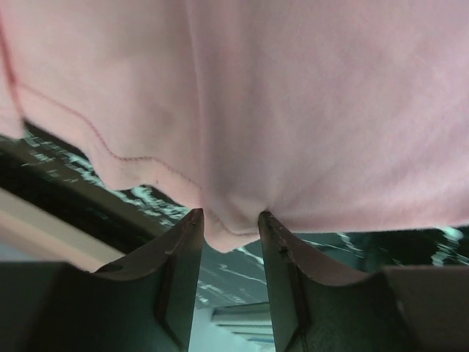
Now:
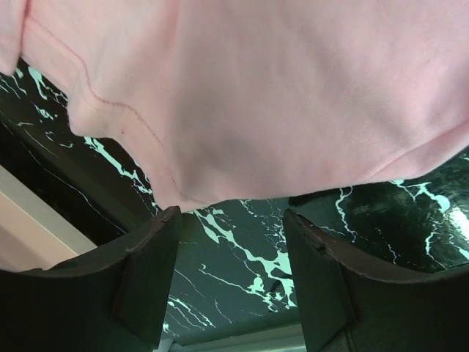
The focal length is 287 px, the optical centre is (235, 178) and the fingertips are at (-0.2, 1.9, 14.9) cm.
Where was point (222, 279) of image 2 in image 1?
[243, 275]
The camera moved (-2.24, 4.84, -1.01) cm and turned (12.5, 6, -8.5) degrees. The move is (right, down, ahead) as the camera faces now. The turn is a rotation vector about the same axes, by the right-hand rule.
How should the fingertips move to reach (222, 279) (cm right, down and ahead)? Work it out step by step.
Same point in image 1: (243, 275)
Lens distortion: small
Without the rotation = (243, 275) rotated by (-12.5, -6, 8.5) degrees = (191, 350)
Parallax in y = 350 − 279 = 71 px
Pixels from centre = 350 − 178 = 172 px
Depth = (focal length × move down − pixels from centre × move ahead) ÷ parallax = (287 × 4.84 − 172 × (-1.01)) ÷ 71 = (1389.08 − (-173.72)) ÷ 71 = 1562.8 ÷ 71 = 22.0 cm
Right of the camera = (x − centre x) × depth ÷ focal length = (222 − 235) × 22.0 ÷ 287 = -1.0 cm
Down from the camera = (y − centre y) × depth ÷ focal length = (279 − 178) × 22.0 ÷ 287 = 7.7 cm
From the fingertips = (right, down, depth) − fingertips = (-1.0, 7.7, 22.0) − (-0.2, 1.9, 14.9) = (-0.8, 5.8, 7.1) cm
Would the fingertips close on that exact spot? no
